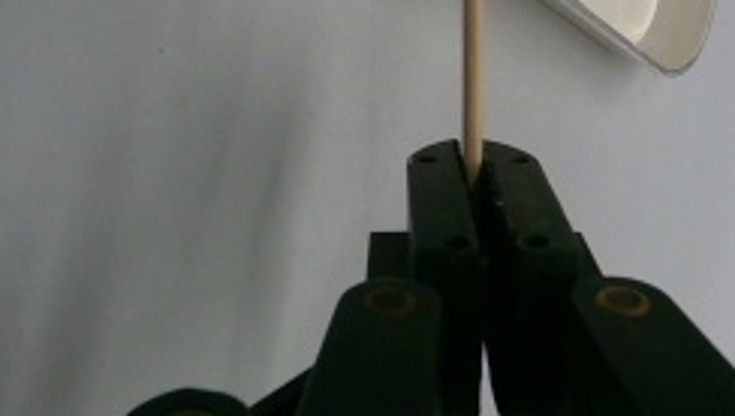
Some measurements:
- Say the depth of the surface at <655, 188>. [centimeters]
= 23.9
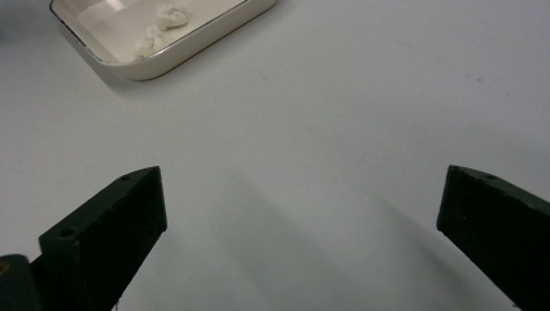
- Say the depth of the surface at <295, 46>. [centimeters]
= 18.3
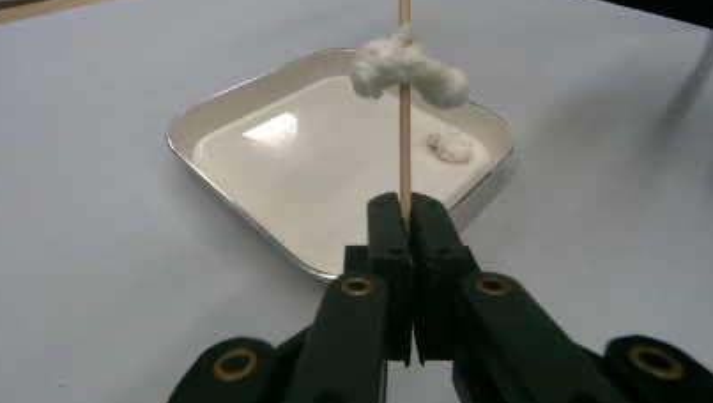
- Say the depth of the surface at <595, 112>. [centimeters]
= 26.9
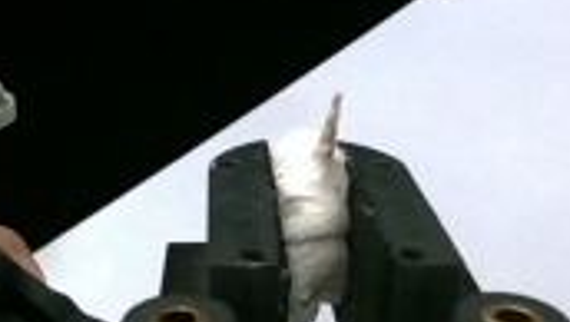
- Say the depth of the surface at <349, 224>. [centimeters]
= 10.0
